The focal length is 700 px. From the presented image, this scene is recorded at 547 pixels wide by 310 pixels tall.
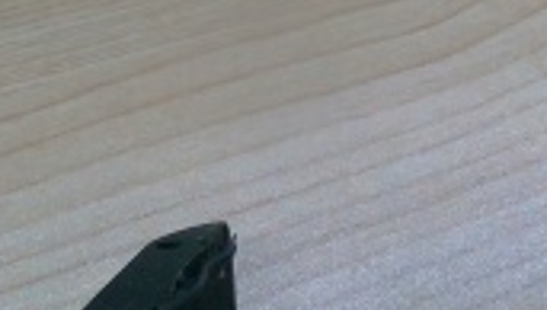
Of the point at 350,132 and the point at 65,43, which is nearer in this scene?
the point at 350,132

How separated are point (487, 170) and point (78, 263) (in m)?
0.071

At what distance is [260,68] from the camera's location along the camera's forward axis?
0.140m

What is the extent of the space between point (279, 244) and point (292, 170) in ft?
0.048

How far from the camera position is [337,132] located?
5.05 inches

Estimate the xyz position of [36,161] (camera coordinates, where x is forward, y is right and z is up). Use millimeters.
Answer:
(134, -41, -2)

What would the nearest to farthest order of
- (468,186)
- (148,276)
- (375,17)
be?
(148,276) → (468,186) → (375,17)

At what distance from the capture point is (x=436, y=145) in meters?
0.124

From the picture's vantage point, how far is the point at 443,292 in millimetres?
107

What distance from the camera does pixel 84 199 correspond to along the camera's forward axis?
127 millimetres

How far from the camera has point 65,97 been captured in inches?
5.59

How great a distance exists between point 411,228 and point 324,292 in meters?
0.018

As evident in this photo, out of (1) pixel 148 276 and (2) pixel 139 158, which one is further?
(2) pixel 139 158

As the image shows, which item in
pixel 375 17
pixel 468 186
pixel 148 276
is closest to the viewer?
pixel 148 276

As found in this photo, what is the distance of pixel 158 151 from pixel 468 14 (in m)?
0.067

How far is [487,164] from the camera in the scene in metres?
0.120

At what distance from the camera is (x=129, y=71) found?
14.4cm

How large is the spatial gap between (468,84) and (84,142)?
72mm

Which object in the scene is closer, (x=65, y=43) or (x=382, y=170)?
(x=382, y=170)

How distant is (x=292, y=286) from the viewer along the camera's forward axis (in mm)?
112

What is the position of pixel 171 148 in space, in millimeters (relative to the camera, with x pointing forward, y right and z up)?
(131, -18, 1)

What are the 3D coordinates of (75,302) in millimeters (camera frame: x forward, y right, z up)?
(116, -31, -24)

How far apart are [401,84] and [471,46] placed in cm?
1.7
